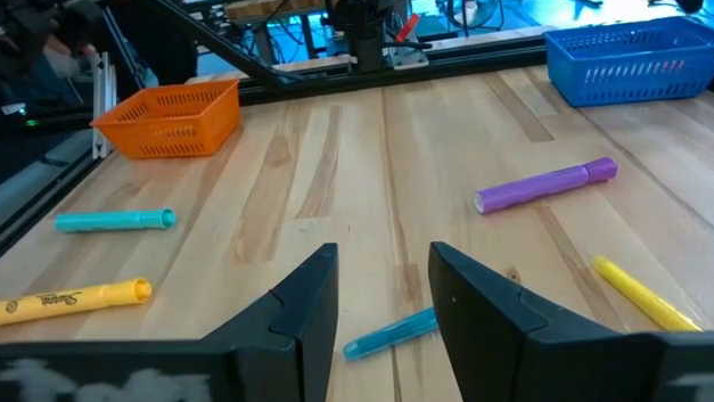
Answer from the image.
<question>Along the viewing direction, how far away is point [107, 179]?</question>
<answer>17.3 inches.</answer>
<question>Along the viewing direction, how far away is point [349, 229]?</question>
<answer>12.1 inches.</answer>
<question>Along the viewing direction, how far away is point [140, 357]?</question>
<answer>1.3 inches.</answer>
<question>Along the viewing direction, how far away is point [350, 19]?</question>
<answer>19.4 inches.</answer>
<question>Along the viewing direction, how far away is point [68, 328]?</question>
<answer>10.4 inches.</answer>
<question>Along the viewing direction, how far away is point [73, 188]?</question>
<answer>17.3 inches.</answer>
